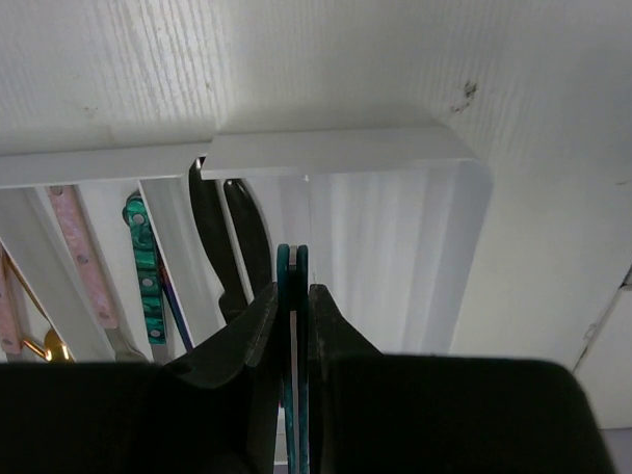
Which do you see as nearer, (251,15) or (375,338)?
(251,15)

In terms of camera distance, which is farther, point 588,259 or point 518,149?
point 588,259

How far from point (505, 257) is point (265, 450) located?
22.2 cm

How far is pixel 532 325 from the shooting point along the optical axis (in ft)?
1.018

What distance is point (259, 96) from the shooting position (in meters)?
0.202

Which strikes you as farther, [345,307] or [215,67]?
[345,307]

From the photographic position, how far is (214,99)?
0.662 feet

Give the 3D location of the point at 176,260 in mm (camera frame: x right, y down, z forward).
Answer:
(-85, 14, 245)

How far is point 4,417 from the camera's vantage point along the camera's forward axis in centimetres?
3.1

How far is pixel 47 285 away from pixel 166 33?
0.170 m

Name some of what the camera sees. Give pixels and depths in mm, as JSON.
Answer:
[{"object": "white tray", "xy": [335, 150], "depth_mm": 192}]

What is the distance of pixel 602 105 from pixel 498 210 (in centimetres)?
7.4

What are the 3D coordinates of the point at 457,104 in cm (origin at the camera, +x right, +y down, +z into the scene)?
(7.3, -6.8, 21.0)

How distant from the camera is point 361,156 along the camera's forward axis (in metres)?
0.184

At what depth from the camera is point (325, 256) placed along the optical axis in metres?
0.258

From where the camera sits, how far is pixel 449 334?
255 millimetres

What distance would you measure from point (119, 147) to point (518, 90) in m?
0.208

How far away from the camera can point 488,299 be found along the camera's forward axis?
0.959 feet
